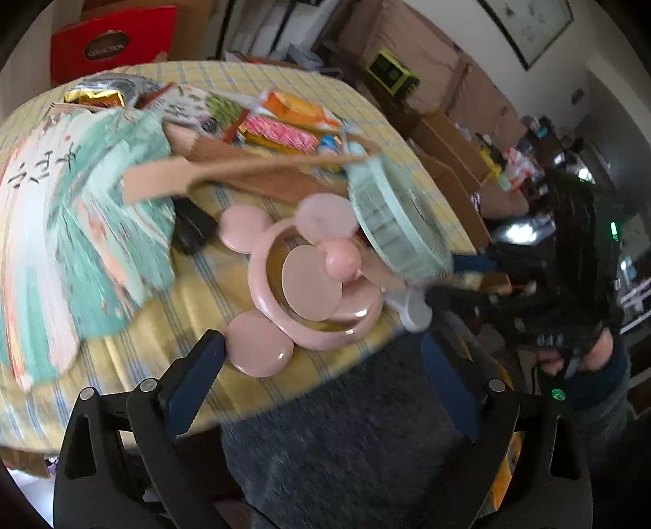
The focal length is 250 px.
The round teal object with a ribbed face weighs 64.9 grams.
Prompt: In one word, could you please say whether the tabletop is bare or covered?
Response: Covered

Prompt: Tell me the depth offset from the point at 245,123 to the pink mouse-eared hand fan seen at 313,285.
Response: -46 mm

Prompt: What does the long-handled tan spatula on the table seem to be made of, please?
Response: Wood

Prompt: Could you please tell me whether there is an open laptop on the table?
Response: No, there is no open laptop on the table.

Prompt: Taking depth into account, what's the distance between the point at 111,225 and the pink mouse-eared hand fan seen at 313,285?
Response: 122 mm

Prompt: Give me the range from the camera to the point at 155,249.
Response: 112 mm

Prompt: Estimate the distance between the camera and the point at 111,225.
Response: 102 mm

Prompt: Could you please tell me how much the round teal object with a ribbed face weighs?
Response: 64.9 grams

